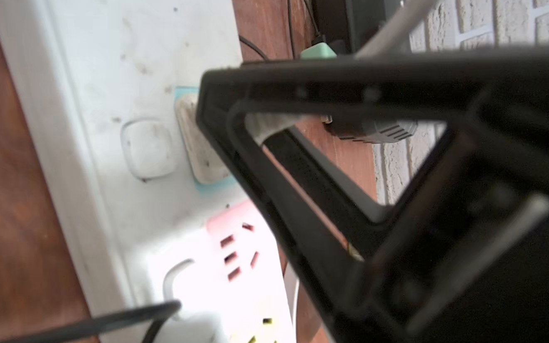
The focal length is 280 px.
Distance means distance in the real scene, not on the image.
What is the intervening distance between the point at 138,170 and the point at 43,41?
0.115 feet

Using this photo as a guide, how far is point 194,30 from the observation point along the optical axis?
0.10 metres

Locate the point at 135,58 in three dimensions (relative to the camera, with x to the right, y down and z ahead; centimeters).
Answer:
(-4.1, -3.1, 8.2)

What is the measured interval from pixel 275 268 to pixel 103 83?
0.322ft

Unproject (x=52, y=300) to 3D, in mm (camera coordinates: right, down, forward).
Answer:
(-66, 35, 73)

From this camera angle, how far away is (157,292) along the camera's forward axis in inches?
3.06

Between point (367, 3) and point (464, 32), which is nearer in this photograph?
point (367, 3)

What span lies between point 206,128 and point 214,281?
0.166 feet

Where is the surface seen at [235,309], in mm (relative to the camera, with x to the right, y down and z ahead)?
(-16, 51, 104)

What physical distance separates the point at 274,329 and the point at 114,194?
9.5cm

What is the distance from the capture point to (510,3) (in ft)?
1.69

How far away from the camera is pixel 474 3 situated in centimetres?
53.7

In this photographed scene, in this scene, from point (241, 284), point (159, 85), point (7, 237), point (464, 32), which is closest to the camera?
point (7, 237)

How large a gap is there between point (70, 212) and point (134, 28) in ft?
0.17

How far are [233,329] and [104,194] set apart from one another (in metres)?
0.07

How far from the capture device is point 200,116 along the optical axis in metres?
0.09

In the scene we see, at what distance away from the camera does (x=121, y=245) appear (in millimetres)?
71

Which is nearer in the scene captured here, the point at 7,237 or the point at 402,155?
the point at 7,237

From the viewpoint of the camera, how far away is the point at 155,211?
3.16 inches

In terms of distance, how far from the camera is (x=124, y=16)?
8.1cm

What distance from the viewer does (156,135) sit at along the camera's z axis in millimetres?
83

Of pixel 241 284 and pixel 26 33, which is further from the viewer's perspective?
pixel 241 284

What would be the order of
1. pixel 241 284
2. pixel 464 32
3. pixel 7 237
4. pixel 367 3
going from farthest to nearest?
pixel 464 32 > pixel 367 3 > pixel 241 284 > pixel 7 237
